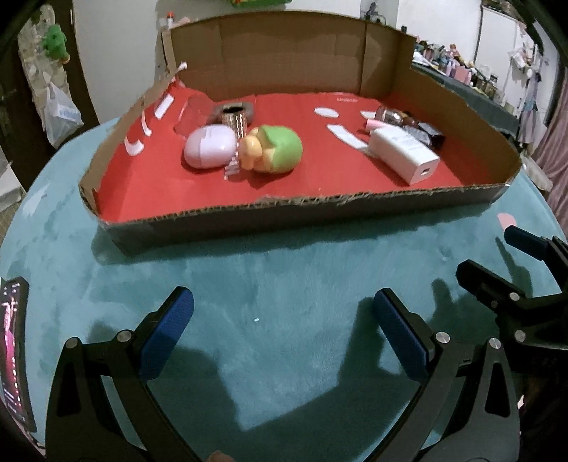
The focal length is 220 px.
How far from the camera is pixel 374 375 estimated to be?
0.284 feet

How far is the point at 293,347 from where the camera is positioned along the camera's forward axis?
98 millimetres

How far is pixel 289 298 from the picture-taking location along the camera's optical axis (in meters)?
0.115

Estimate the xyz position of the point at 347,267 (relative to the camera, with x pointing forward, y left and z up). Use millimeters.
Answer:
(126, -39, -24)

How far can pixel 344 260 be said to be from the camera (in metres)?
0.129

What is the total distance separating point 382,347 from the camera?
0.315ft

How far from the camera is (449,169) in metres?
0.191

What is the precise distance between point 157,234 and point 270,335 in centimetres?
8.4

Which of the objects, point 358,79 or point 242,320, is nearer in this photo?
point 242,320

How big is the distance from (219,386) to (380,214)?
14.2 centimetres

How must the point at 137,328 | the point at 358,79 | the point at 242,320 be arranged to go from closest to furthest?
the point at 137,328 < the point at 242,320 < the point at 358,79

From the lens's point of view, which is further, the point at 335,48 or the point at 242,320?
the point at 335,48

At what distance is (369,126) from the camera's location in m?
0.209

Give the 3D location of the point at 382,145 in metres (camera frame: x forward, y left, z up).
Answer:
(0.176, -0.092, 0.075)

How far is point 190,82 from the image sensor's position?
0.248 metres

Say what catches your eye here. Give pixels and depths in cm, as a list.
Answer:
- teal counter (284, 302): 11.3 cm

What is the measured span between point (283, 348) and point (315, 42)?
0.355 meters

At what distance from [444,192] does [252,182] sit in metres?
0.139
